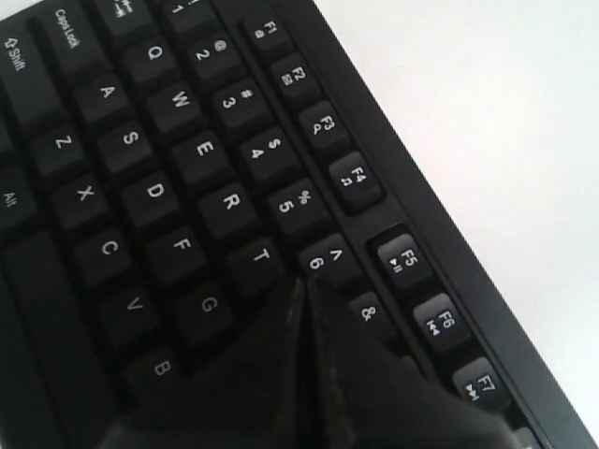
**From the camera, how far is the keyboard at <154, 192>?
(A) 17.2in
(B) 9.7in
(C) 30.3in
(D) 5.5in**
(D) 5.5in

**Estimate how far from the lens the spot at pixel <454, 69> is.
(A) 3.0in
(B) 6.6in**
(B) 6.6in

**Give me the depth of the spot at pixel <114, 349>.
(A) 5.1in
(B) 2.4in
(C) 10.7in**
(A) 5.1in

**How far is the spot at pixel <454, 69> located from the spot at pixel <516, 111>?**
1.0in

